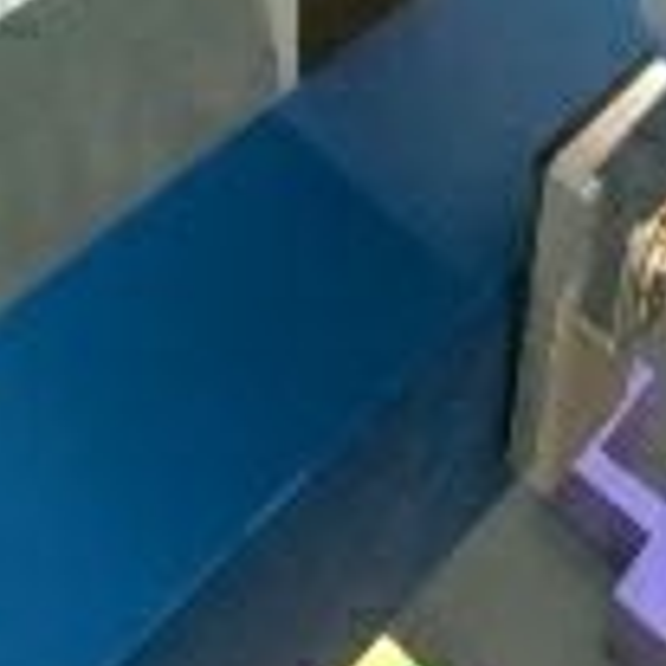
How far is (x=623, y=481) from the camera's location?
0.479 meters

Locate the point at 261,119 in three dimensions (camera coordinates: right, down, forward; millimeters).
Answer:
(-9, -19, 130)

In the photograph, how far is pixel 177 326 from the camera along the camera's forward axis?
0.112 m

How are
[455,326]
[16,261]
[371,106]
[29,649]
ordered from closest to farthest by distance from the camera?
[29,649] < [455,326] < [371,106] < [16,261]

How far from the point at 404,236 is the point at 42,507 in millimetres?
47

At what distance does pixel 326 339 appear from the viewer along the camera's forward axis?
0.111 m

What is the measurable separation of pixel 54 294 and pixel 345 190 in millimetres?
35

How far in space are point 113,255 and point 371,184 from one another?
3.1 centimetres

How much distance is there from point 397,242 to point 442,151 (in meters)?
0.014

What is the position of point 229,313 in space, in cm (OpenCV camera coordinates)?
(-1.1, -0.1, 11.3)

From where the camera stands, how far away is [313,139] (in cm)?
12.9

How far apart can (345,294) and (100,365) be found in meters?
0.027

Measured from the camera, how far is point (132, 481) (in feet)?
0.329

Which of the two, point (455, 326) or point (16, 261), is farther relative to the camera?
point (16, 261)

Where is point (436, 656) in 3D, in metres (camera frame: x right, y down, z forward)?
(0.049, 0.114, 0.466)

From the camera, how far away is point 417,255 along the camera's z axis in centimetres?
11.8

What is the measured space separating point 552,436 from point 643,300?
2.2 cm

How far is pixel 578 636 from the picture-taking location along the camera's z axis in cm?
46.8

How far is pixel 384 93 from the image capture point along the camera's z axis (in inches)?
5.28

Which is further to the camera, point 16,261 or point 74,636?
point 16,261

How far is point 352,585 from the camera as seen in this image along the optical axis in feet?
0.388

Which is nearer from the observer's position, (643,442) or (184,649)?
(184,649)

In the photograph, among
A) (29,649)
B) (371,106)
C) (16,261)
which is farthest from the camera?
(16,261)
